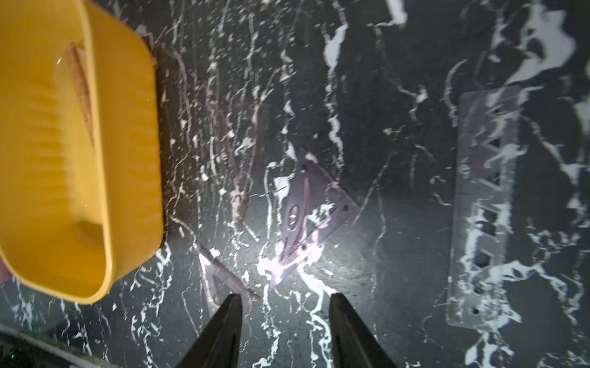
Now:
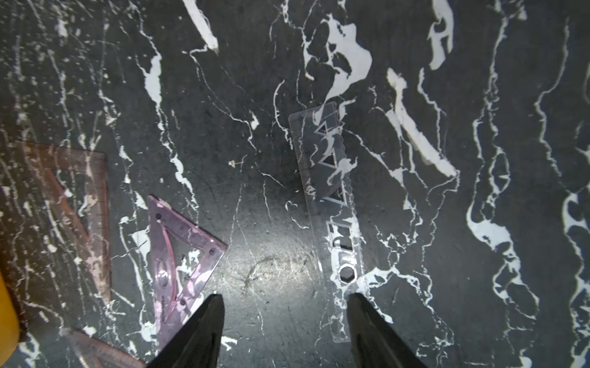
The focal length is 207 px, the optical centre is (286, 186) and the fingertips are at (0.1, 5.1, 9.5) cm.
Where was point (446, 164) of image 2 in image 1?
out of view
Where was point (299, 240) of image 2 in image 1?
[437, 215]
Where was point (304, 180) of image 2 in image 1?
[460, 158]
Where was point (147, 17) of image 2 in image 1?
out of view
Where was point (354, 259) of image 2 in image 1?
[494, 247]
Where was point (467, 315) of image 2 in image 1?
out of view
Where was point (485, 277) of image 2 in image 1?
out of view
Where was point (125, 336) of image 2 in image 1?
[242, 265]
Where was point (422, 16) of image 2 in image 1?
out of view
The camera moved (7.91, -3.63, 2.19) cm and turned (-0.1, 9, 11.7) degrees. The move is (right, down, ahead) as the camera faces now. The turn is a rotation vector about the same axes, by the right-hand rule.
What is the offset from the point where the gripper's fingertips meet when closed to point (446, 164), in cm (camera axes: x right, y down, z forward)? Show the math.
In image 1: out of view, so can't triangulate
Depth ≈ 12.9 cm
Right of the camera = (x − centre x) × depth / focal length = (446 − 286) × 12.9 / 207 = 10.0 cm
Down from the camera = (y − centre y) × depth / focal length = (164 − 186) × 12.9 / 207 = -1.4 cm
Offset = (right, down, depth) − fingertips = (10.0, -1.4, 12.9) − (0.1, 5.1, 9.5) = (9.9, -6.5, 3.4) cm
If I closed now, would that point be between the fingertips? no
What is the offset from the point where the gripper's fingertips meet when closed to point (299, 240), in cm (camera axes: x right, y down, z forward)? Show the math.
In image 1: (437, 215)
Lens distortion: small
With the camera's turn undone = (437, 215) rotated by (0.1, -9, -11.7) degrees = (394, 187)
Parallax in x = 394 − 299 = 95 px
Pixels from centre = 394 − 286 = 108 px
Depth = (focal length × move right − pixels from centre × move ahead) / parallax = (207 × 7.91 − 108 × 2.19) / 95 = (1637.37 − 236.52) / 95 = 1400.85 / 95 = 14.7 cm
Right of the camera ≈ 0.9 cm
Down from the camera ≈ 3.6 cm
Offset = (right, down, depth) − fingertips = (0.9, 3.6, 14.7) − (0.1, 5.1, 9.5) = (0.8, -1.5, 5.2) cm
If I closed now, would that point be between the fingertips? no
